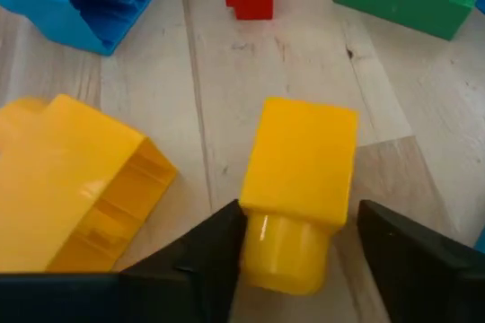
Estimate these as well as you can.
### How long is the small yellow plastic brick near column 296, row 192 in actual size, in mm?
59mm

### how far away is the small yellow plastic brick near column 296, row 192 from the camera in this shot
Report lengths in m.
0.086m

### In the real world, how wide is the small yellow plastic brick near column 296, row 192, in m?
0.031m

